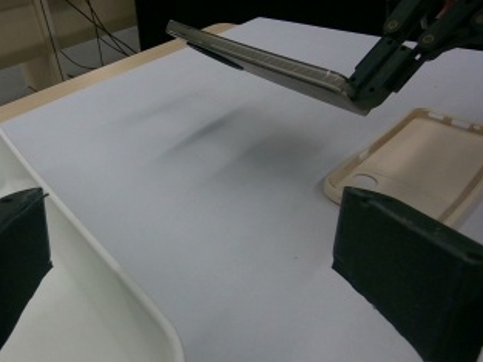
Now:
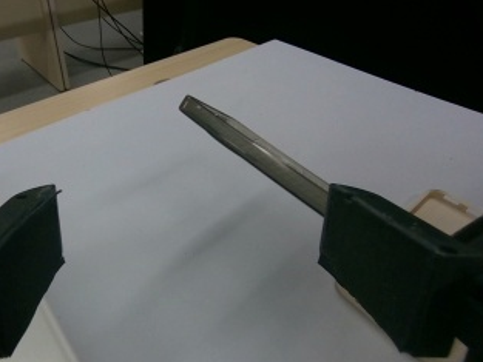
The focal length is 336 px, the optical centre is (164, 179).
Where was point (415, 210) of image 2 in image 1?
[400, 128]
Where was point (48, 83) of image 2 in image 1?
hidden
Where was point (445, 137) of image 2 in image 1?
[428, 71]
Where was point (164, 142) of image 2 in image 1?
[155, 104]
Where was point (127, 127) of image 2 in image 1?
[120, 96]
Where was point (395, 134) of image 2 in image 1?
hidden
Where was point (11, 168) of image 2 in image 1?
[14, 138]
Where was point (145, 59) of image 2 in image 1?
hidden
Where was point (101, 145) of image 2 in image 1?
[96, 112]
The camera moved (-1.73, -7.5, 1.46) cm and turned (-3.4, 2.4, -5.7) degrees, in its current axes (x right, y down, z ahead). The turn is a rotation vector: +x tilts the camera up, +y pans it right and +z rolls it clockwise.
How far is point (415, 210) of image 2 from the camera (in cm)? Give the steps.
Same point in image 1: (400, 128)
Lens distortion: small
With the camera's turn undone = (400, 128) rotated by (3.4, -2.4, 5.7) degrees = (386, 132)
Disparity in y = 132 - 210 = -78 px
Pixels from centre = 132 - 179 = -47 px
Depth = (focal length * move down - pixels from centre * move ahead) / disparity = (336 * (-7.5) - (-47) * 1.46) / (-78) = (-2520 - (-68.62)) / (-78) = -2451.38 / (-78) = 31.4 cm
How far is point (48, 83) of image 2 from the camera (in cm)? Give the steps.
Same point in image 1: hidden, so can't triangulate
Depth by eye ~ 185.7 cm
